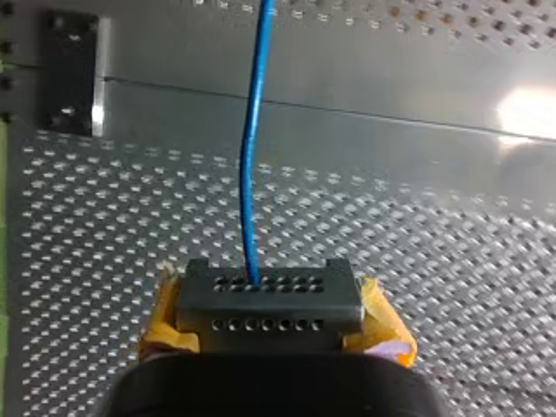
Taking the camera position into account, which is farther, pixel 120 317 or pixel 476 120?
pixel 120 317

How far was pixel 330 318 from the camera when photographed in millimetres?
116

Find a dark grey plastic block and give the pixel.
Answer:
(271,291)

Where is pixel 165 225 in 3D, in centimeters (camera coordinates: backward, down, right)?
(-47.1, 1.5, -10.2)

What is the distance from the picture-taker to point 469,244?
45.4 centimetres

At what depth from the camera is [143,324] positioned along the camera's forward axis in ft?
1.637

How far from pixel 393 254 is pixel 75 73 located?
1.025ft

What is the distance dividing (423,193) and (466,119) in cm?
6.8

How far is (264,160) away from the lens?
449mm

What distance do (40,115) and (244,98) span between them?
179 mm

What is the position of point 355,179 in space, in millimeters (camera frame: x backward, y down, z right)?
(-447, -24, 66)

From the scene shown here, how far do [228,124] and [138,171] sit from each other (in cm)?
9.2

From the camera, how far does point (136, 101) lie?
444 mm

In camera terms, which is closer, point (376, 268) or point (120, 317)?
point (376, 268)

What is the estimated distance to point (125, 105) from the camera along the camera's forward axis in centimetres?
44.5

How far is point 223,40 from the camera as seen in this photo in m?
0.426

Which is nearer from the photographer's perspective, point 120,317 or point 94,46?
point 94,46

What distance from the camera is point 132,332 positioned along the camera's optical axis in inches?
19.78
